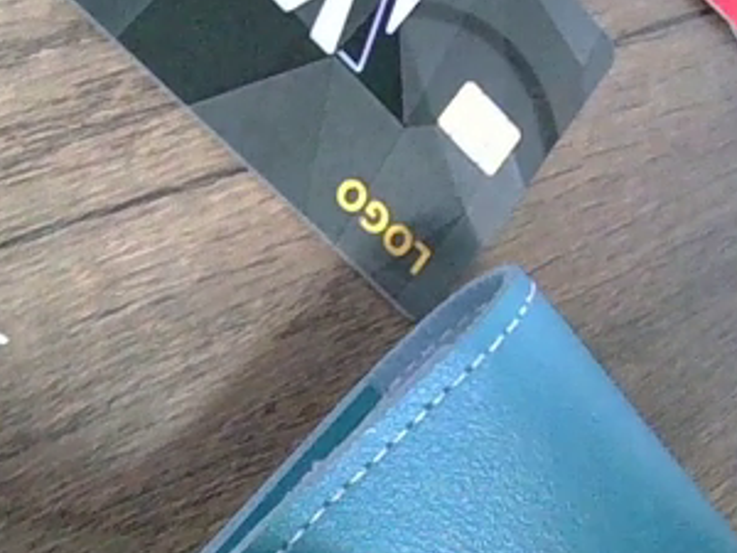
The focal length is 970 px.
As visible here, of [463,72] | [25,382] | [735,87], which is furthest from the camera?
[735,87]

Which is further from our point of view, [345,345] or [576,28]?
[576,28]

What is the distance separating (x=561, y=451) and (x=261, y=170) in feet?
0.161

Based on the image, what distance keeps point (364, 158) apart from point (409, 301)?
1.9 centimetres

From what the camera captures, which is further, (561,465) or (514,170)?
(514,170)

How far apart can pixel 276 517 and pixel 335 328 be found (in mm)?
29

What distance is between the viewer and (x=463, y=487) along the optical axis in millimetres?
106

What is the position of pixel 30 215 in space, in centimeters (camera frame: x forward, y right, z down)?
(10.5, -3.7, -0.7)

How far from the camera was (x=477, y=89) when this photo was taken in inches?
5.22

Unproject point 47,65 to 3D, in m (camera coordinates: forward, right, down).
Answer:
(0.108, -0.036, -0.024)

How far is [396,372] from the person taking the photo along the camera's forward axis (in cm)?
11.5

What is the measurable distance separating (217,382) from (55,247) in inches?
0.94

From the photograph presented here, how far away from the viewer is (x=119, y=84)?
111 millimetres

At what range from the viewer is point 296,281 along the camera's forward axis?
0.388 ft

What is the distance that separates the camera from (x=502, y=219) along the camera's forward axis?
0.434 feet

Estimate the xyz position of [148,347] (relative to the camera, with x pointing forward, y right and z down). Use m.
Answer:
(0.109, -0.025, 0.008)

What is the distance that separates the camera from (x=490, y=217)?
0.131 meters

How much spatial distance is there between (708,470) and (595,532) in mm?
41

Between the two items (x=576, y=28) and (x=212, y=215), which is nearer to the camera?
(x=212, y=215)

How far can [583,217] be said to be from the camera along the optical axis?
0.139m

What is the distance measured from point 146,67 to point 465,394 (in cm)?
5.3

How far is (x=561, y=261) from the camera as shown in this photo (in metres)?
0.136

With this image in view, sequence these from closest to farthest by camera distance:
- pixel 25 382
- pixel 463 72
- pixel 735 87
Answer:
1. pixel 25 382
2. pixel 463 72
3. pixel 735 87
